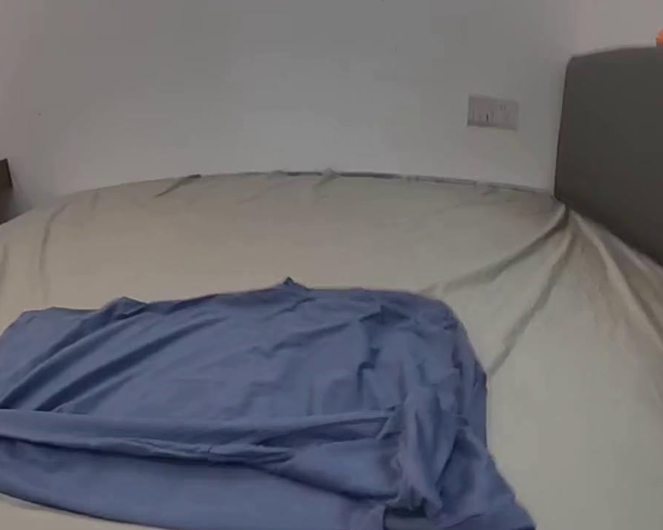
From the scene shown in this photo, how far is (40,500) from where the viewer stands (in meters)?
0.263

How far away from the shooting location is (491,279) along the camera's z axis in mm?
643

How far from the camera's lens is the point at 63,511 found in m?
0.258

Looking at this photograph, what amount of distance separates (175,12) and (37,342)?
1.298 m

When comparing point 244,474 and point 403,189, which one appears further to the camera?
point 403,189

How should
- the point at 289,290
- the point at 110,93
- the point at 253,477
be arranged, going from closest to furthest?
1. the point at 253,477
2. the point at 289,290
3. the point at 110,93

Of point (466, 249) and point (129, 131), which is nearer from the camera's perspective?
point (466, 249)

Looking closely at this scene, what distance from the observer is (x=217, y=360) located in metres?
0.448

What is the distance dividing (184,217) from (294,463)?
2.772ft

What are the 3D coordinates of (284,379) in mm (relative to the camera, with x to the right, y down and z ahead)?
(-48, 114, 409)

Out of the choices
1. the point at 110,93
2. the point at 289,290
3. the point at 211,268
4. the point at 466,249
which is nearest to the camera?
the point at 289,290

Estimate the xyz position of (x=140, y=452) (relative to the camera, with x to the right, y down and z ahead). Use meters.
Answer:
(-0.171, 0.156, 0.317)

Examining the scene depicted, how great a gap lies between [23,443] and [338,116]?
52.17 inches

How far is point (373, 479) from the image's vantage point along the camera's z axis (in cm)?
28.6

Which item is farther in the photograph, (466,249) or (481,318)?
(466,249)

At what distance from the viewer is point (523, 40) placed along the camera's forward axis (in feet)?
4.038

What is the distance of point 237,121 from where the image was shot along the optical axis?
144.4cm

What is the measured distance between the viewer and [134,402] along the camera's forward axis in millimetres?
381

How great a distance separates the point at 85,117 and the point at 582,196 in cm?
179.1

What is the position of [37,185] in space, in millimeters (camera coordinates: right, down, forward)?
(-1294, -427, 1592)

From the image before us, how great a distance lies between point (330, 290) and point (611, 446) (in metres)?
0.399

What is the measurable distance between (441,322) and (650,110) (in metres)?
0.781

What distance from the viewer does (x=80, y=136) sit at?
1.497 meters
